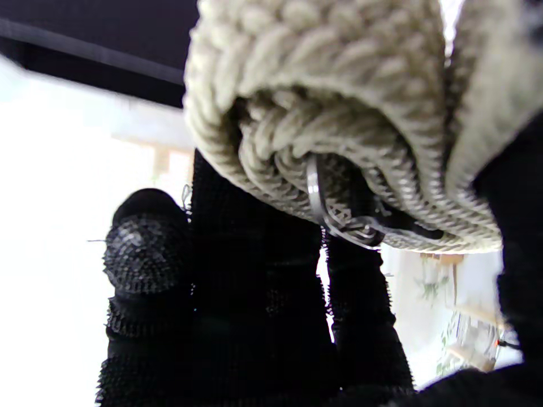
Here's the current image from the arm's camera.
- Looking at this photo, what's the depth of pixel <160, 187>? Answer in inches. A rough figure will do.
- 21 inches.
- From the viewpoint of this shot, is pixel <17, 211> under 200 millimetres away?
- No.
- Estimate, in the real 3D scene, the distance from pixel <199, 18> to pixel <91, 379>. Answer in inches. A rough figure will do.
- 23 inches.
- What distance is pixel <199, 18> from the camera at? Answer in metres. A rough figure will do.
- 0.15 metres.
